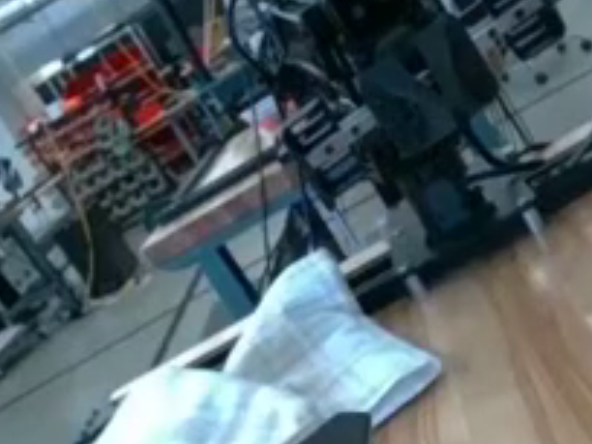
pixel column 85, row 53 or pixel column 242, row 213 farther away	pixel column 85, row 53
distance between pixel column 480, row 233 and pixel column 242, row 213	108 cm
distance from camera to pixel column 181, row 306	442 cm
closer one (pixel column 44, row 401, pixel column 387, row 111)	pixel column 387, row 111
depth at pixel column 94, row 10	461 cm
depth at pixel column 480, row 233	72 cm
